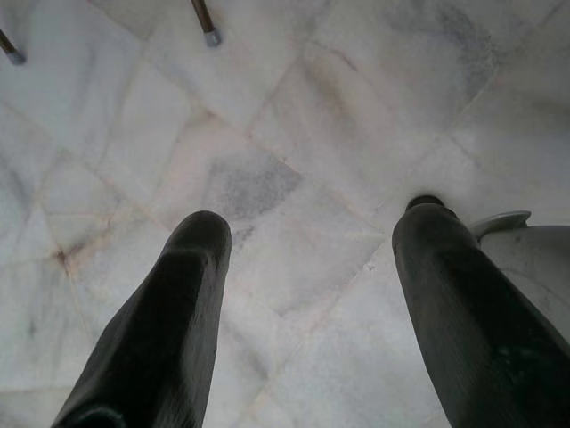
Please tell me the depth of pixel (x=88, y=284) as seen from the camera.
The depth is 0.763 m.

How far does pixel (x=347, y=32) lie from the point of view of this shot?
Somewhere near 0.584 m.

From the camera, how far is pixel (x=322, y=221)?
About 0.623 m.

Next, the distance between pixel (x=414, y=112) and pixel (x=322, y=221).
roughly 0.228 m

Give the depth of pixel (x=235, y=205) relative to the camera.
The camera is 0.656 m from pixel (x=235, y=205).

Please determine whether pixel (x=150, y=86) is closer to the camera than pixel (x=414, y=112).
No.

